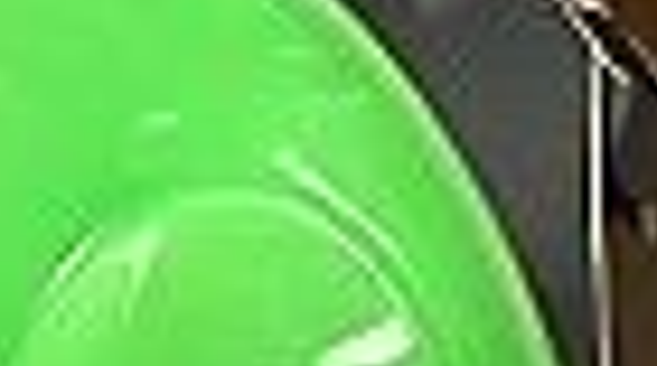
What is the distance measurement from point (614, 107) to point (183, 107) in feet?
1.506

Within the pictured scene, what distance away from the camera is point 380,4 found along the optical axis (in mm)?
671

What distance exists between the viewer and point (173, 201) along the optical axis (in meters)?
0.202

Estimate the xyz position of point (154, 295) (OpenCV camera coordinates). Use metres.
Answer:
(-0.039, 0.025, 0.199)

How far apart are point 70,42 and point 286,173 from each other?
0.185 feet

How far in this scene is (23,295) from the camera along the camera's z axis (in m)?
0.208

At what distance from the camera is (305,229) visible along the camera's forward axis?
19.1 cm

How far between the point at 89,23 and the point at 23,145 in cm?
3.4

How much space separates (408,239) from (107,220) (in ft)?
0.251

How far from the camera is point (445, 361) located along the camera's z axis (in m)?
0.177

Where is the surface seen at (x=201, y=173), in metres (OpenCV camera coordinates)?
(-0.029, -0.002, 0.197)

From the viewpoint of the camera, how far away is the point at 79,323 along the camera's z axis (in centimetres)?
20.5

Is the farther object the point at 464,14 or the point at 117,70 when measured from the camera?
the point at 464,14

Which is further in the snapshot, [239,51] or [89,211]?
[89,211]

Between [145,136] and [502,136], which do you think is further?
[502,136]

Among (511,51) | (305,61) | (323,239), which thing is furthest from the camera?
(511,51)

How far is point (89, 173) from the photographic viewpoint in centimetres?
20.2

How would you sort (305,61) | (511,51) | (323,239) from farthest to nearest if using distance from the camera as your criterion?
1. (511,51)
2. (323,239)
3. (305,61)

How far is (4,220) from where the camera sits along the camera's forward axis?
0.203m

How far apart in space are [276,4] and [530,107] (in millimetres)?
472

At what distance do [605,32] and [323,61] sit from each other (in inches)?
20.25

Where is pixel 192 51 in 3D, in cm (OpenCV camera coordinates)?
(-2.9, -2.8, 18.2)

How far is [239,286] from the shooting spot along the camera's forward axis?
0.193 metres
